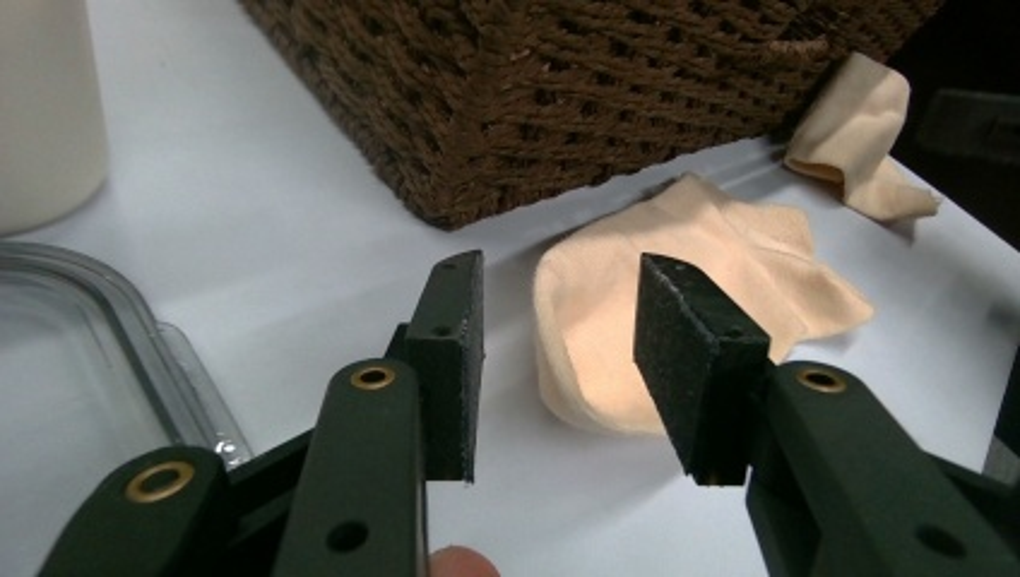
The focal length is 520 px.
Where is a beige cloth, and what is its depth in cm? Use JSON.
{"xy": [847, 131], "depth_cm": 29.4}
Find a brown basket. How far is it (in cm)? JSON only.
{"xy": [503, 102], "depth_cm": 14.3}
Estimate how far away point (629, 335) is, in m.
0.169
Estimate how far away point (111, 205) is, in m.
0.136
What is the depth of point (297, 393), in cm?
12.3
